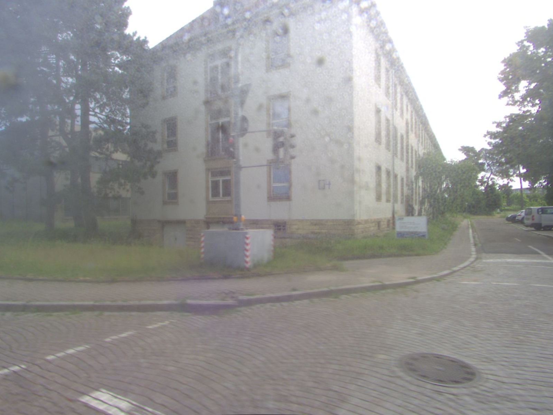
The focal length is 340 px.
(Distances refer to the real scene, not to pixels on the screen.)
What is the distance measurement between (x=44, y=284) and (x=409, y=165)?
3157cm

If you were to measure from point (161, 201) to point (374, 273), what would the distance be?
59.1 ft

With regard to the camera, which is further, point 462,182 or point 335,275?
point 462,182

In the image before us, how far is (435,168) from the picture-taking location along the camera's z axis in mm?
32399

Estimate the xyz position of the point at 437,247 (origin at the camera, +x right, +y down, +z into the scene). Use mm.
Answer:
(6363, 1505, 13735)

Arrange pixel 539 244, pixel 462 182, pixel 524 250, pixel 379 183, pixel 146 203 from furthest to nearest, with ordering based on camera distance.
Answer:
pixel 462 182 → pixel 146 203 → pixel 379 183 → pixel 539 244 → pixel 524 250

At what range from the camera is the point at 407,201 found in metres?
32.7

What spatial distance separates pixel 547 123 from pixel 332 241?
16.6m

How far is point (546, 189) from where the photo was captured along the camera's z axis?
4739 centimetres

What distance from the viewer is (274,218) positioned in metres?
19.0

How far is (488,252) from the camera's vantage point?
13.7m

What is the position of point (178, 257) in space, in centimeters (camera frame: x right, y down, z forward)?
(-258, 127, 878)

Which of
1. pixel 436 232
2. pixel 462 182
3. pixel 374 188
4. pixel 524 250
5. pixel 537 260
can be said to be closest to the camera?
pixel 537 260

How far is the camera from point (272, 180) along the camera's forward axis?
63.1 feet

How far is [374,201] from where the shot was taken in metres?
20.4

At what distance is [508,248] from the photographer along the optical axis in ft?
48.0

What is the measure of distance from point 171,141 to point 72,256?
17234mm

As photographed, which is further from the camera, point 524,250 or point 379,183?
point 379,183

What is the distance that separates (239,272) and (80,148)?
13285 millimetres

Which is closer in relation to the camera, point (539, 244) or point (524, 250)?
point (524, 250)

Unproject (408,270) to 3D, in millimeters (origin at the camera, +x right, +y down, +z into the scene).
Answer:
(3621, 1664, 9470)

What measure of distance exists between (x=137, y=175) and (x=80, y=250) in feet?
26.2

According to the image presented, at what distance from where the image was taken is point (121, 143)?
17828 mm
